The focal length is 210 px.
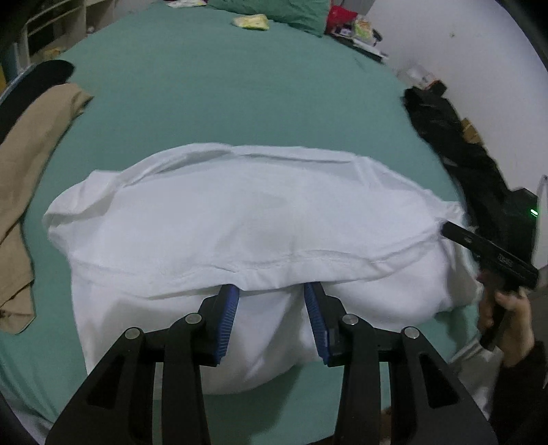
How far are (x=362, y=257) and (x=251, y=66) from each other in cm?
37.5

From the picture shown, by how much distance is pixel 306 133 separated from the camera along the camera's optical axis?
0.854 feet

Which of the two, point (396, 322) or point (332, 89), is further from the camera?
point (332, 89)

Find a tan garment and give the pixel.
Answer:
(30, 171)

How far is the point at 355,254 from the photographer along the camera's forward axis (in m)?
0.146

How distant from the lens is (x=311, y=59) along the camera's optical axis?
0.430 meters

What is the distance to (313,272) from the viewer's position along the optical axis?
132 mm

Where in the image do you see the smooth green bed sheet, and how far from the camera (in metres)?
(222, 96), 0.246 metres

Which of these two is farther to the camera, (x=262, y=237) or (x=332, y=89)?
(x=332, y=89)

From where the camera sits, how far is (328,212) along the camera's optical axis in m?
0.161

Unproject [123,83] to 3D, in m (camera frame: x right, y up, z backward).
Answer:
(-0.226, 0.217, -0.210)

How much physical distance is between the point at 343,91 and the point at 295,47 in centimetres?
25.5

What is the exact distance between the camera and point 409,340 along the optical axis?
0.060 meters

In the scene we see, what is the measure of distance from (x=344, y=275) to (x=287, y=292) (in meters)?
0.041

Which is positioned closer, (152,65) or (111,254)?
(111,254)

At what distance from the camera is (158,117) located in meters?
0.199

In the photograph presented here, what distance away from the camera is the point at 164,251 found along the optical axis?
123mm

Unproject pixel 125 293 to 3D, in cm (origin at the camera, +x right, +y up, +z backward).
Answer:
(-9.3, -4.5, -10.7)

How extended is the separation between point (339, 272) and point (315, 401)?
0.388 feet
